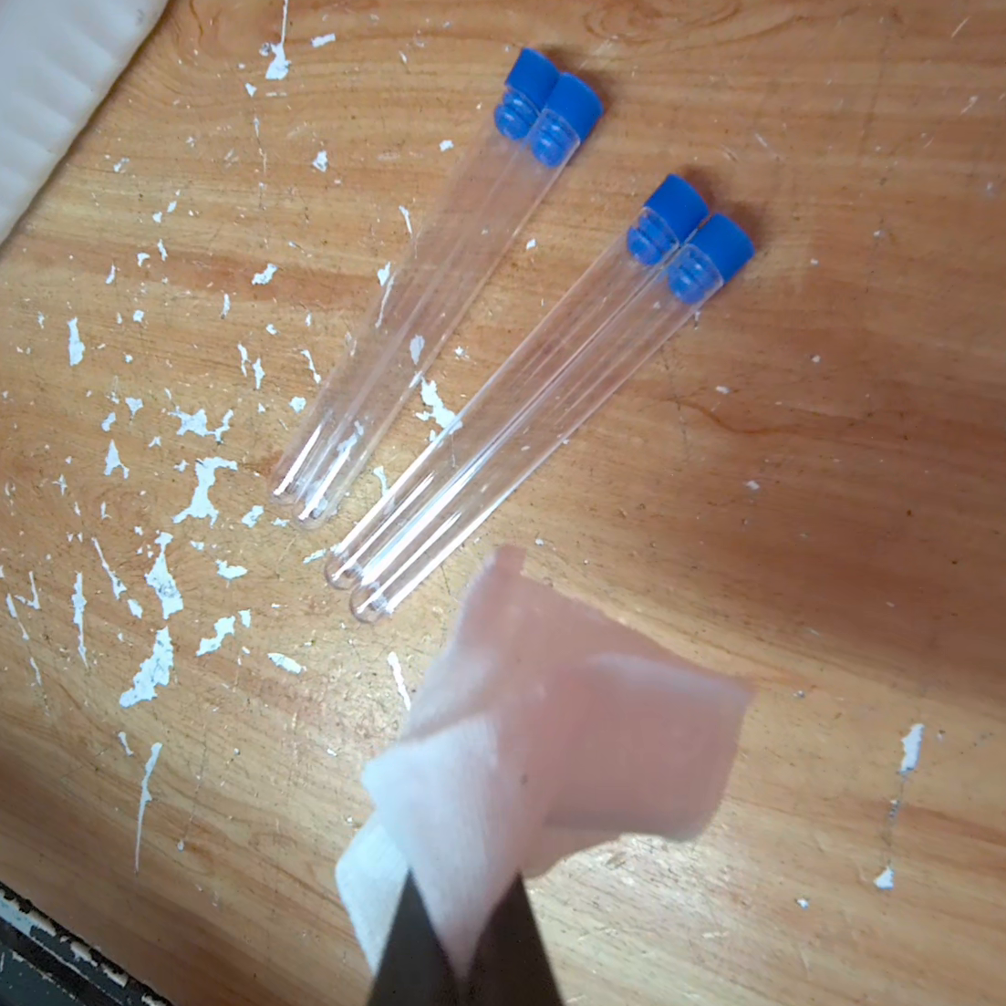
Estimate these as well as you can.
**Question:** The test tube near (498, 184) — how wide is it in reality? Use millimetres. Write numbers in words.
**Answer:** thirty millimetres

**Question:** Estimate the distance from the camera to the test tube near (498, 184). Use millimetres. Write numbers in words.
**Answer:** two hundred six millimetres

